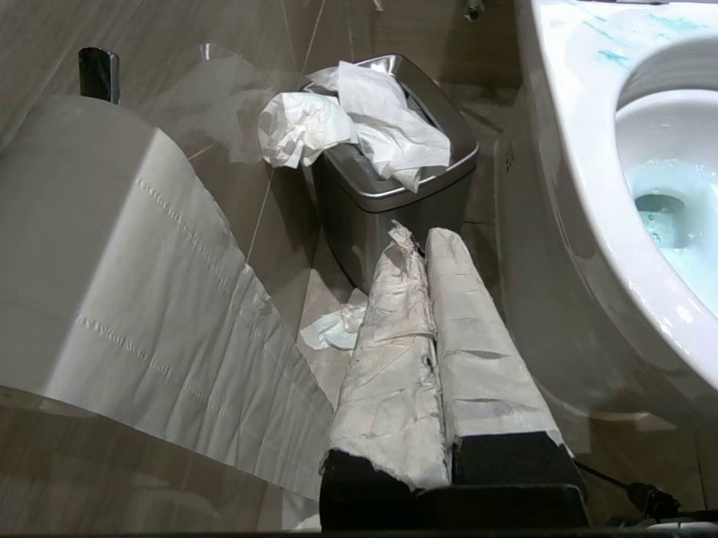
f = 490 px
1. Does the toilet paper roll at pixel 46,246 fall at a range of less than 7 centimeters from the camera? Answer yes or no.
No.
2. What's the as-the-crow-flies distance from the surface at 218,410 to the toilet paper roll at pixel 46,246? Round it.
About 14 centimeters.
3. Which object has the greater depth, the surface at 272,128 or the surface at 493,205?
The surface at 493,205.
